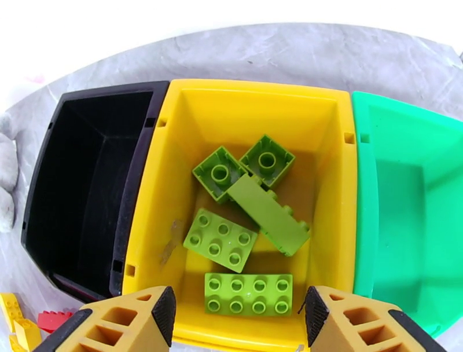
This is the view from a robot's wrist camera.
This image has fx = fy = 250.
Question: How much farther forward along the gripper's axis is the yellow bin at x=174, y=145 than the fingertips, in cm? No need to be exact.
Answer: 9 cm

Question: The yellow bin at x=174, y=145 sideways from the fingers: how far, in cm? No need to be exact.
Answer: 4 cm left

